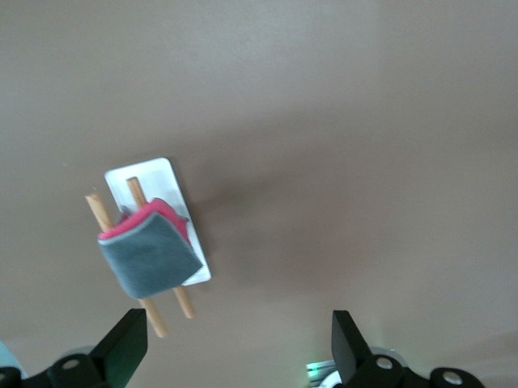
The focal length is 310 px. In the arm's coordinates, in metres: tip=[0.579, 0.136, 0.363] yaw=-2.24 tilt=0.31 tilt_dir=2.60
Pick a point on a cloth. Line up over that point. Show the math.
Cloth: at (151, 259)
Where the gripper would land: (244, 149)
Error right in the picture ≈ -0.129 m
Error up in the picture ≈ -0.115 m
Picture right, in the arm's axes = (cos(yaw), sin(yaw)) = (cos(-2.24), sin(-2.24)) = (-0.620, -0.784)
Picture up, in the arm's axes = (-sin(yaw), cos(yaw)) = (0.784, -0.620)
Move = error right × picture right + error up × picture up = -0.129 × (-0.620, -0.784) + (-0.115) × (0.784, -0.620) = (-0.010, 0.172) m
Goal = tip + move = (0.579, 0.136) + (-0.010, 0.172) = (0.569, 0.308) m
Length of the move = √((-0.010)² + 0.172²) = 0.172 m
Lined up before the move (within 0.02 m)? 0.172 ≥ 0.02, so no
